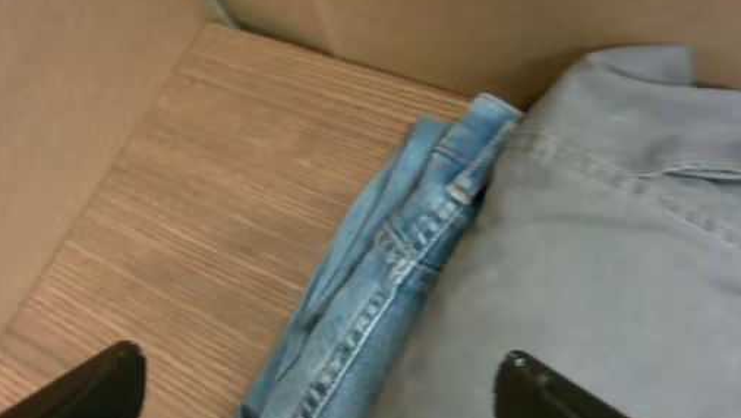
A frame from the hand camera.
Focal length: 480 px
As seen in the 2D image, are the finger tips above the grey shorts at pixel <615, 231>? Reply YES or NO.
NO
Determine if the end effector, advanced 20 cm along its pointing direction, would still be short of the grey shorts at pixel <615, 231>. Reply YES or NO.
NO
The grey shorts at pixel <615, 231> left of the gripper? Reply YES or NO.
NO
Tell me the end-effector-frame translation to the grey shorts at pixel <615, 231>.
12.2 cm right, 2.5 cm down, 10.0 cm forward
